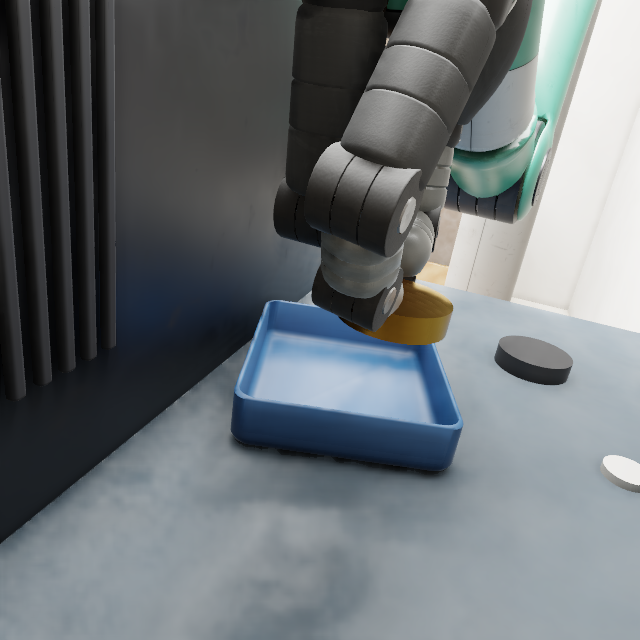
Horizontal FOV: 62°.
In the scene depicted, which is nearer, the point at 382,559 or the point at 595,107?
the point at 382,559

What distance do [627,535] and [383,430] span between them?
12.7cm

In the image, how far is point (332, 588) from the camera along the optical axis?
0.683 ft

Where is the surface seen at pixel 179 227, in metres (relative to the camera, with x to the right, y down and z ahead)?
(-0.069, -0.045, 0.264)

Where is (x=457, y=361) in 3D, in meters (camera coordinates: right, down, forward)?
(0.106, 0.032, 0.414)

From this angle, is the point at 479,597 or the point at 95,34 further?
the point at 479,597

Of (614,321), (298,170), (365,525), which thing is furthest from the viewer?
(614,321)

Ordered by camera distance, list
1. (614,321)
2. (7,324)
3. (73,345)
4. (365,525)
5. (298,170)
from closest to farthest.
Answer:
1. (298,170)
2. (7,324)
3. (73,345)
4. (365,525)
5. (614,321)

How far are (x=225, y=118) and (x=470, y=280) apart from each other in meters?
0.711

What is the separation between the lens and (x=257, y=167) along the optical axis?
329 mm

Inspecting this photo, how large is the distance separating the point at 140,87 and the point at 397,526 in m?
0.216

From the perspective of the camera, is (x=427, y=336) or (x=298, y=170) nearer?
(x=298, y=170)

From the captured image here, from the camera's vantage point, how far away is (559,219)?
333.5 cm

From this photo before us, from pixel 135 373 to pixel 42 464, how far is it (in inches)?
2.36

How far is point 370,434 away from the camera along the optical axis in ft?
0.895

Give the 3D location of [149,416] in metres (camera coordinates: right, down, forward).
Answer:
(-0.090, 0.051, 0.284)

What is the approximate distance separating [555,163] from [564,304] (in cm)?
89.6

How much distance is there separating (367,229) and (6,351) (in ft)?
0.438

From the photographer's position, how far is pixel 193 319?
0.991 ft

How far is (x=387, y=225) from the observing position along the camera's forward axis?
117 millimetres

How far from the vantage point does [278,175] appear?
363 mm

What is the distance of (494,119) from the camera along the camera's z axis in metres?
0.403

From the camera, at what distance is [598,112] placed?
10.117 ft
